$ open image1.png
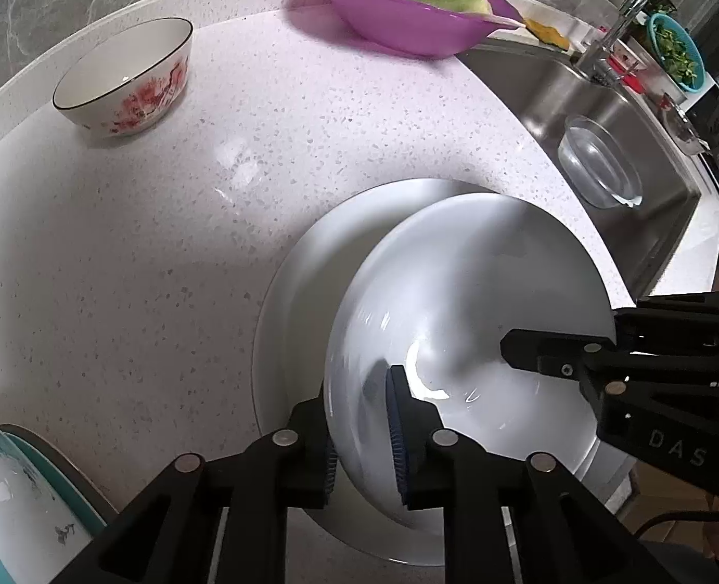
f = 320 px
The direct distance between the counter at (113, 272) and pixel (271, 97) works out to 19.8 cm.
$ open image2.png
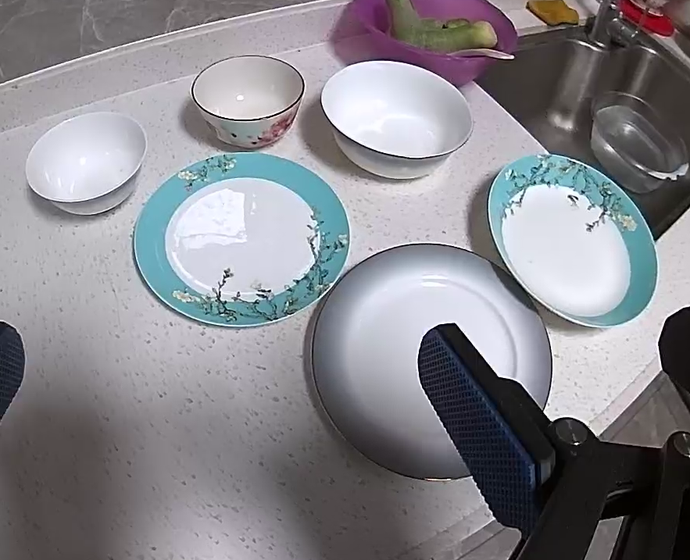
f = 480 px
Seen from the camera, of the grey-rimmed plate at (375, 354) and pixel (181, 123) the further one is pixel (181, 123).
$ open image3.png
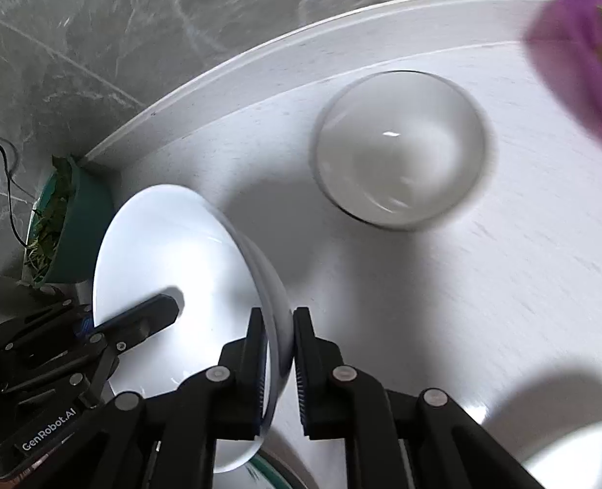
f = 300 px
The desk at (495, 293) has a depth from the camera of 17.4 cm.
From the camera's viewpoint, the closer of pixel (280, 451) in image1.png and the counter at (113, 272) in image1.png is pixel (280, 451) in image1.png.
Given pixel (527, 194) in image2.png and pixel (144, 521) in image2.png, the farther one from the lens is pixel (527, 194) in image2.png.
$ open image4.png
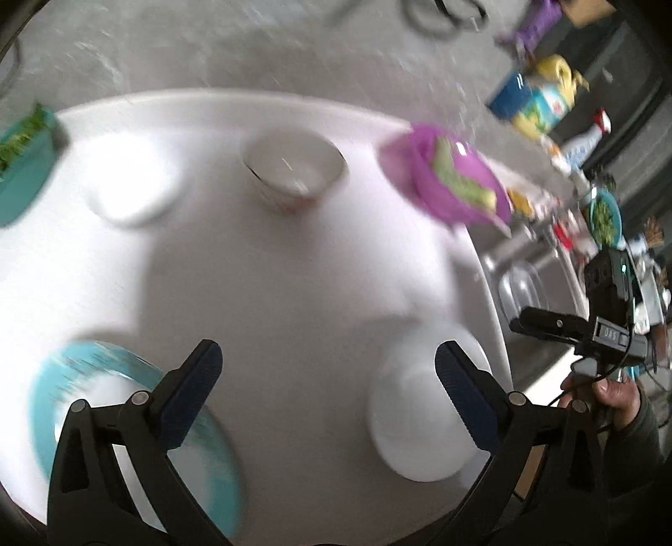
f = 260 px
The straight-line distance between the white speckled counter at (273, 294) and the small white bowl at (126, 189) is 24.0 cm.
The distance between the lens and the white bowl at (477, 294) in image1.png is 16.9 cm.
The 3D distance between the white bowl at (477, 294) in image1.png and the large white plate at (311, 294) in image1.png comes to 9.1 cm.
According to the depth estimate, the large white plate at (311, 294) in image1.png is 16.9 cm from the camera.
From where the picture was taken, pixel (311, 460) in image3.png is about 19.7 cm away.
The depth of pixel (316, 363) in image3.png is 8.2 cm.
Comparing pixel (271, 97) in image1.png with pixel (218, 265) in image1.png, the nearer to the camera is pixel (218, 265) in image1.png.
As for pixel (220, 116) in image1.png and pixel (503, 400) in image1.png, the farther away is pixel (220, 116) in image1.png.
